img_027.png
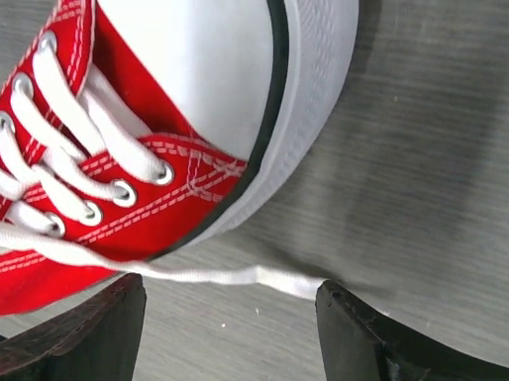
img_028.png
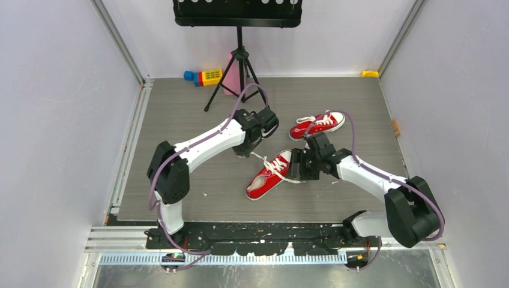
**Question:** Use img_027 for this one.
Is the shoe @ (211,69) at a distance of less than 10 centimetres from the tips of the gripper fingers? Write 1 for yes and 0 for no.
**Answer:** 1

